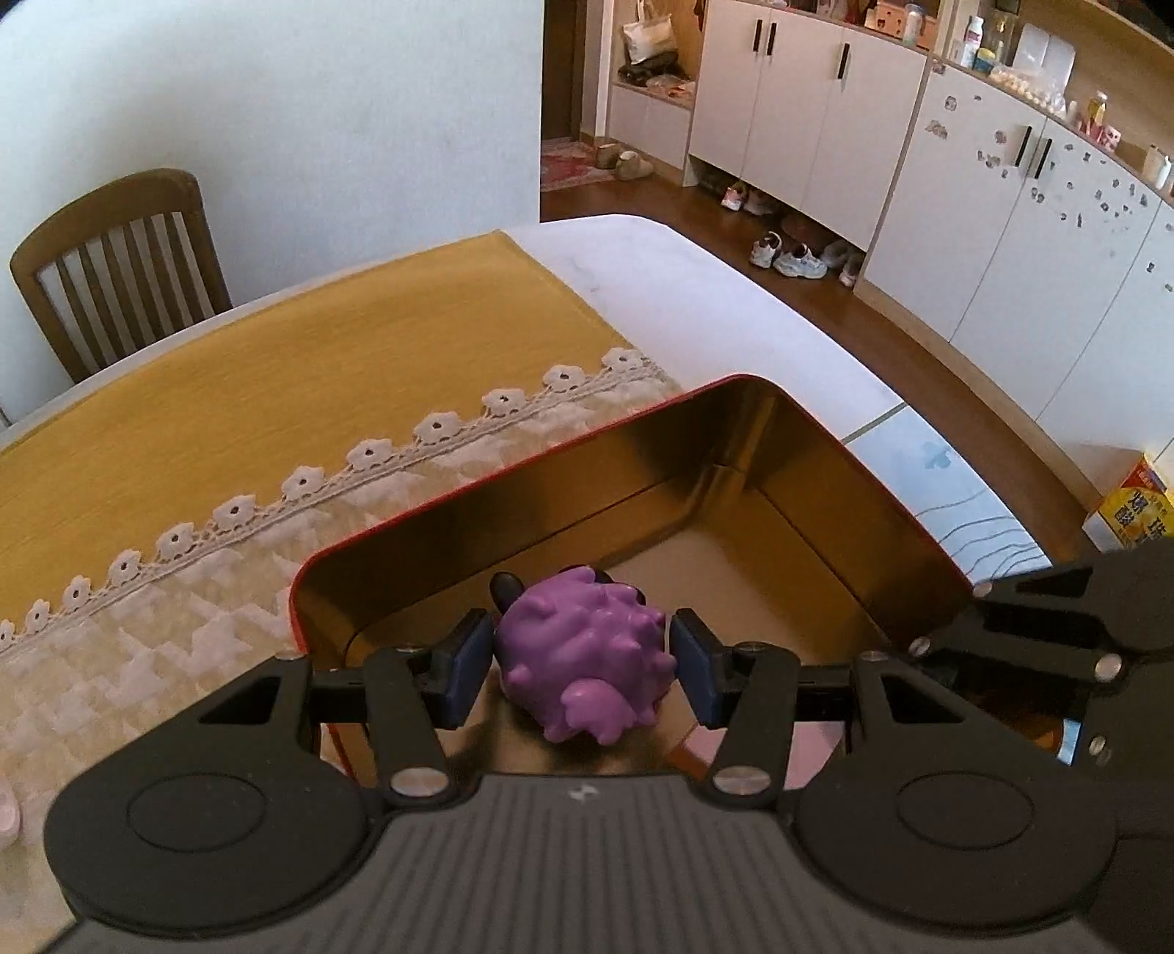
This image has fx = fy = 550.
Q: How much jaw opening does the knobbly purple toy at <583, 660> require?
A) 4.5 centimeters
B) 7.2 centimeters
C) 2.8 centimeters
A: A
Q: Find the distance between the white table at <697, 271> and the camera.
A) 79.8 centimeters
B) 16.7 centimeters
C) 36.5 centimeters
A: C
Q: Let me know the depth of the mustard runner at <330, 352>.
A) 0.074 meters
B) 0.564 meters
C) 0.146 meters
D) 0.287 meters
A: D
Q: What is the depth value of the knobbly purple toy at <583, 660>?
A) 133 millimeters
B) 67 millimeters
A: A
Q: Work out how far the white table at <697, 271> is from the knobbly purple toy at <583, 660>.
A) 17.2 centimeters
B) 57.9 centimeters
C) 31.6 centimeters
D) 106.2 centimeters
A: C
